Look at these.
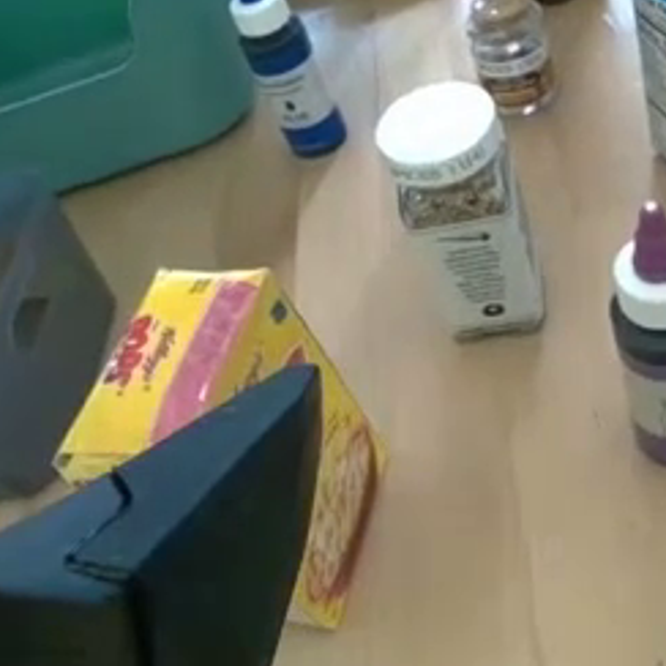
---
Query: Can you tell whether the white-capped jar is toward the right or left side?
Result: right
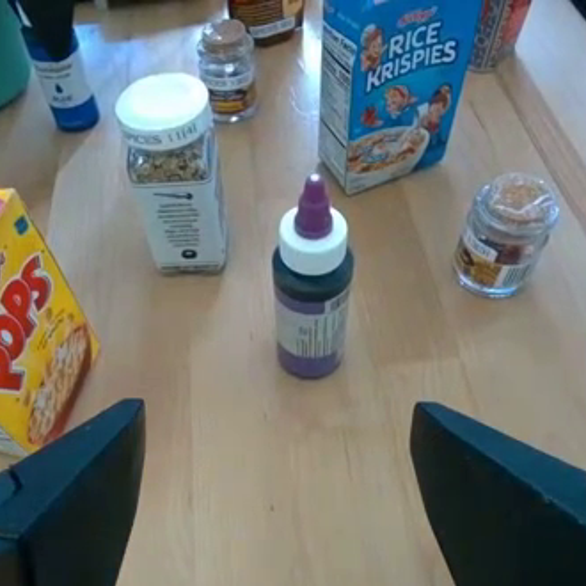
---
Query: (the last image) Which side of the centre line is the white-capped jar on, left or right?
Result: left
